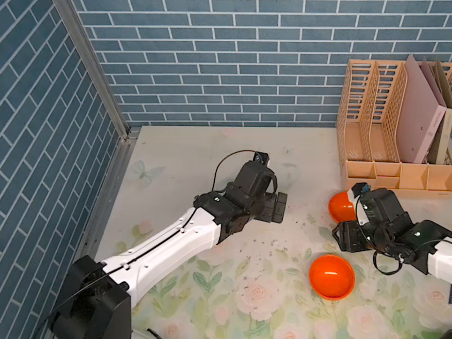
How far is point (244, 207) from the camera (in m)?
0.633
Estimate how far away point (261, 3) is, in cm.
91.8
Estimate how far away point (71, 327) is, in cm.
44.2
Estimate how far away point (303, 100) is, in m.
1.164
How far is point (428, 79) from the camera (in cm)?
93.8
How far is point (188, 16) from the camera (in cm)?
94.9
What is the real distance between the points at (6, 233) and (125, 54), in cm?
57.5
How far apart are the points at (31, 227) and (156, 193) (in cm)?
35.7
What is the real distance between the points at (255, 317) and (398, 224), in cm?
42.8
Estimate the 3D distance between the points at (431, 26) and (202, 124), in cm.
80.2
